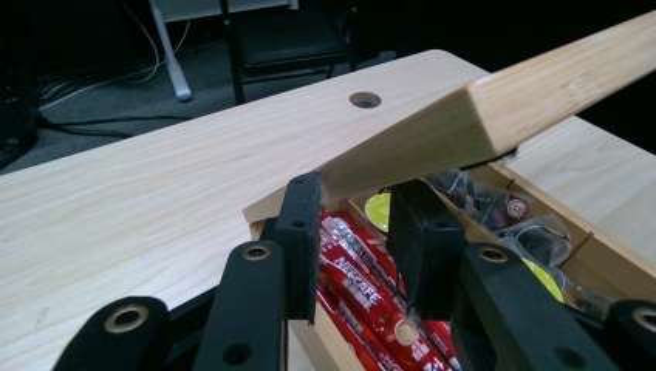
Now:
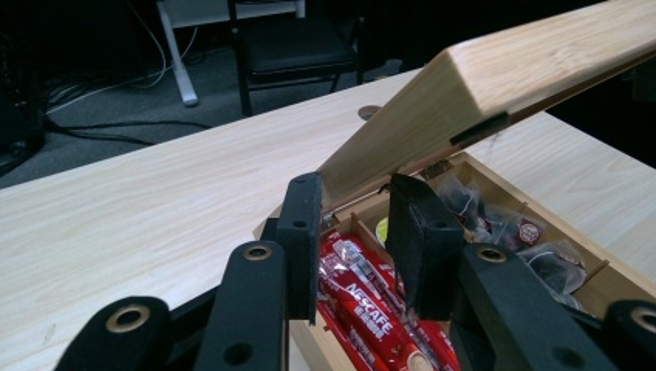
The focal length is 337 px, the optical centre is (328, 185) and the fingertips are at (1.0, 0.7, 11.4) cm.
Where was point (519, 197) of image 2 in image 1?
[506, 174]
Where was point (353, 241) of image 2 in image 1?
[342, 219]
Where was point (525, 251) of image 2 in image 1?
[513, 226]
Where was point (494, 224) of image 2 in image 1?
[482, 201]
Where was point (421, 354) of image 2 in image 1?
[408, 323]
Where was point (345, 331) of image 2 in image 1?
[334, 304]
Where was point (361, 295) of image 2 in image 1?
[349, 268]
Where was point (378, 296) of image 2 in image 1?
[366, 269]
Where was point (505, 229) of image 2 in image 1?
[493, 205]
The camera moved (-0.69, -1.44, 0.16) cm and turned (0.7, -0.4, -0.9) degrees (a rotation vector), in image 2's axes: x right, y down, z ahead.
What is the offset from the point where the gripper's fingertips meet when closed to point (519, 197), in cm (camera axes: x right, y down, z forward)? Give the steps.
In image 1: (506, 174)
Lens distortion: small
Corrected for the turn = (506, 174) rotated by (-0.7, 0.4, 0.9) degrees = (509, 181)
Disparity in y = 181 − 197 = -16 px
Pixels from centre = 181 − 185 = -4 px
Depth = (focal length × move down − pixels from centre × move ahead) ÷ disparity = (337 × (-1.44) − (-4) × 0.16) ÷ (-16) = (-485.28 − (-0.64)) ÷ (-16) = -484.64 ÷ (-16) = 30.3 cm
Right of the camera ≈ 17.4 cm
Down from the camera ≈ 1.0 cm
From the fingertips = (right, down, depth) − fingertips = (17.4, 1.0, 30.3) − (1.0, 0.7, 11.4) = (16.4, 0.3, 18.9) cm
Between the fingers? no
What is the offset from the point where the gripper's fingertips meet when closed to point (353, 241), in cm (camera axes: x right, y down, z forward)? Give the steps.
In image 1: (342, 219)
Lens distortion: small
Corrected for the turn = (342, 219) rotated by (-0.7, 0.4, 0.9) degrees = (344, 223)
Disparity in y = 223 − 241 = -18 px
Pixels from centre = 223 − 185 = 38 px
Depth = (focal length × move down − pixels from centre × move ahead) ÷ disparity = (337 × (-1.44) − 38 × 0.16) ÷ (-18) = (-485.28 − 6.08) ÷ (-18) = -491.36 ÷ (-18) = 27.3 cm
Right of the camera = (x − centre x) × depth ÷ focal length = (353 − 328) × 27.3 ÷ 337 = 2.0 cm
Down from the camera = (y − centre y) × depth ÷ focal length = (241 − 185) × 27.3 ÷ 337 = 4.5 cm
From the fingertips = (right, down, depth) − fingertips = (2.0, 4.5, 27.3) − (1.0, 0.7, 11.4) = (1.0, 3.8, 15.9) cm
Between the fingers? no
